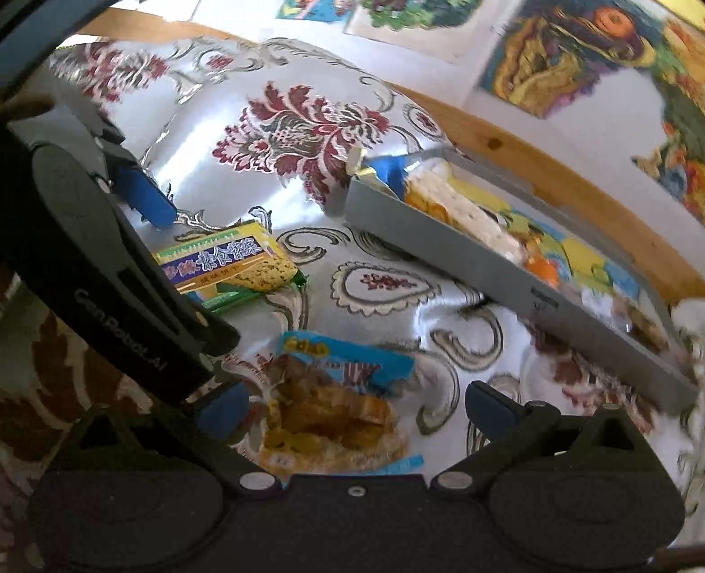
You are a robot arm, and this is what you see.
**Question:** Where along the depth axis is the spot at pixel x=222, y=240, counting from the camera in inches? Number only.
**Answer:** 7.8

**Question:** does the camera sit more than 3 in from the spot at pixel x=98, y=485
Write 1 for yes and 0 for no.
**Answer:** 0

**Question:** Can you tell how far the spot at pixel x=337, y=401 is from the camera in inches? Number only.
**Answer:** 5.7

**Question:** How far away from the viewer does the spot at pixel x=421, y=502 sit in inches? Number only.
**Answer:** 1.9

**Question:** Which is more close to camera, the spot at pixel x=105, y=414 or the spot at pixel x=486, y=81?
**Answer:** spot at pixel x=105, y=414

